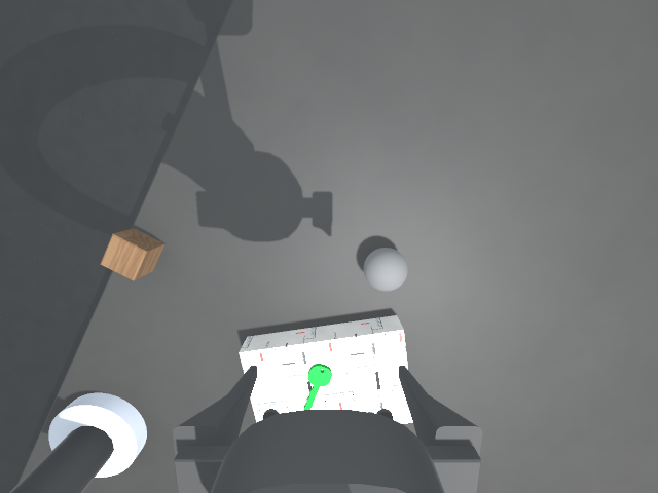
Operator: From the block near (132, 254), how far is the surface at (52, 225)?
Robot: About 102.1cm, straight-line.
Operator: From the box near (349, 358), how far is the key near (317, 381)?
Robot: About 3.6cm, straight-line.
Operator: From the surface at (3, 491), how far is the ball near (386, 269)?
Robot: About 193.6cm, straight-line.
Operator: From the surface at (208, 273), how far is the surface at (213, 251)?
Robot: About 2.3cm, straight-line.
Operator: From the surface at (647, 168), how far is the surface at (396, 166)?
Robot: About 21.9cm, straight-line.
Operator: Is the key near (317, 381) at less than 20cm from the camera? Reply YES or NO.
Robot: NO
